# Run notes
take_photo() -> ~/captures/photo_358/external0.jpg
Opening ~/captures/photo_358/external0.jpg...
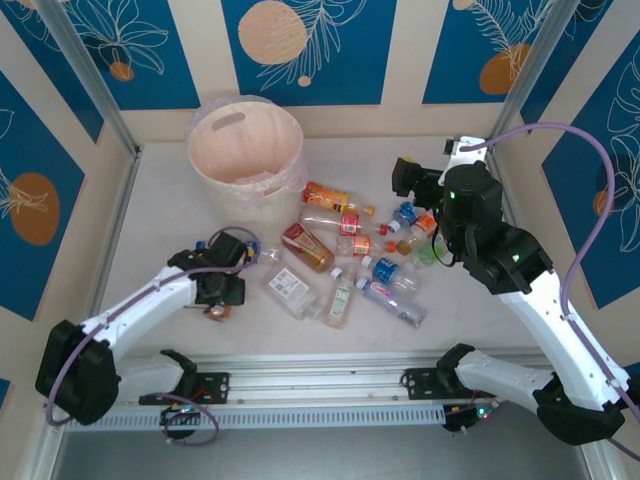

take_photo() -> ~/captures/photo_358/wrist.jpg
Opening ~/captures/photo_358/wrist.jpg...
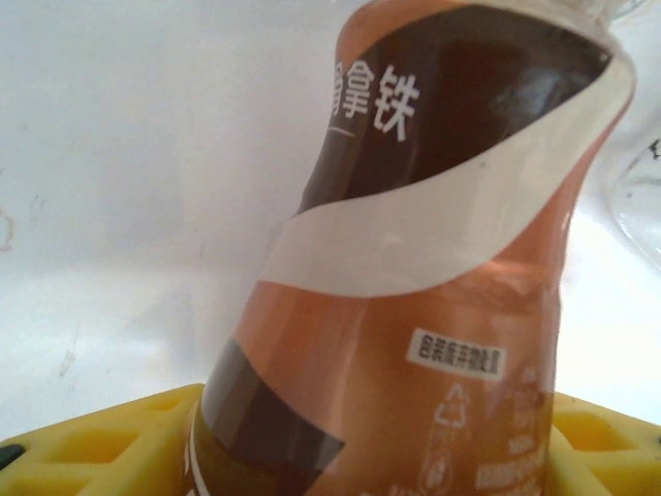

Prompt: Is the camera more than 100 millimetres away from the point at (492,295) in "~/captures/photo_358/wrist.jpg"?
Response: no

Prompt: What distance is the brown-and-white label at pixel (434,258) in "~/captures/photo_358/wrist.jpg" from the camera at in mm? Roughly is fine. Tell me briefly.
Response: It's about 64 millimetres away.

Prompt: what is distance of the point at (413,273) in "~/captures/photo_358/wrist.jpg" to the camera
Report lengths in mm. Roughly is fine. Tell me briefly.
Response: Depth: 64 millimetres.

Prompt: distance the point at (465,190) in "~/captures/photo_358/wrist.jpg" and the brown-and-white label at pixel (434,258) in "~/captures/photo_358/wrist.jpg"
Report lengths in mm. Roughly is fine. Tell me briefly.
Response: roughly 13 millimetres

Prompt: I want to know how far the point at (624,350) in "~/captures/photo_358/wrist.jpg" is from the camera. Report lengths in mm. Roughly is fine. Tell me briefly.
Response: It's roughly 142 millimetres from the lens.

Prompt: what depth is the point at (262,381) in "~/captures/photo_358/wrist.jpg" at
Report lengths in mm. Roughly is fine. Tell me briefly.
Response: That's 63 millimetres.

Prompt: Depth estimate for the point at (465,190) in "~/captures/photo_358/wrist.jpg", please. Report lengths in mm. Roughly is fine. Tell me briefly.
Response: 67 millimetres or so.

